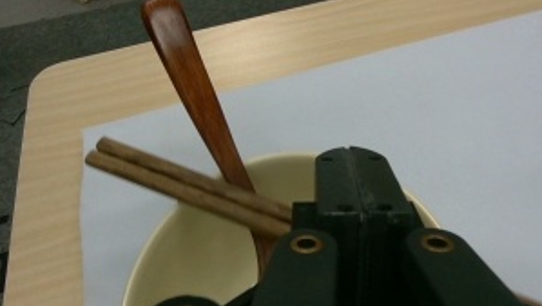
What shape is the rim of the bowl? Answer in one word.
Round

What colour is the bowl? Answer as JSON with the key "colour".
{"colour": "cream"}

Range to the brown spoon located at x=196, y=93?
~6.4 inches

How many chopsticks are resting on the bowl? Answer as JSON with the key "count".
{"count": 2}

